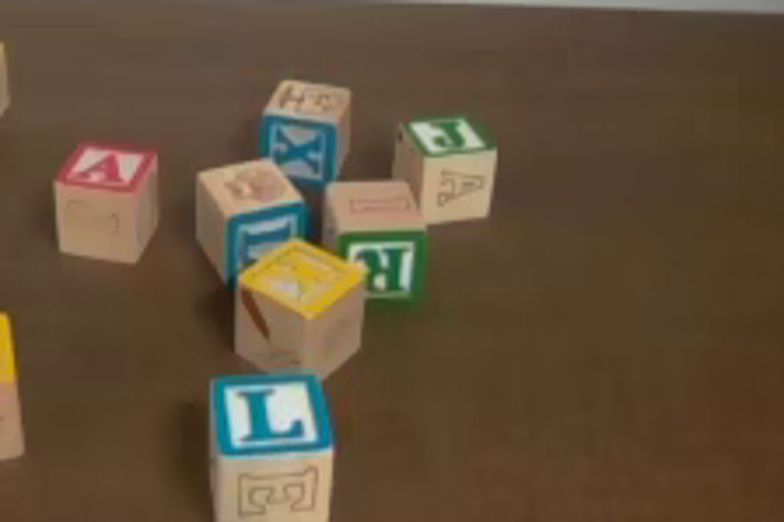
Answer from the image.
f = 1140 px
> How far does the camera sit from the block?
The block lies at roughly 0.409 metres from the camera.
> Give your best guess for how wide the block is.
Width-wise, the block comes in at 0.036 metres.
